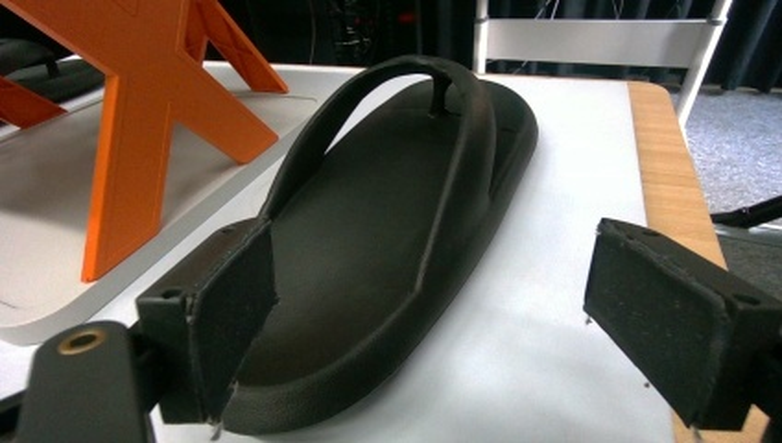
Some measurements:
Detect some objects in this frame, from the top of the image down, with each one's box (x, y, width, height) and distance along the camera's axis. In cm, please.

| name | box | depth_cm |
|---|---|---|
| orange plastic rack | [0, 0, 288, 281] | 18.2 |
| white folding chair | [474, 0, 258, 127] | 124.2 |
| black flip-flop | [223, 57, 314, 377] | 18.3 |
| white tray | [0, 63, 352, 280] | 27.7 |

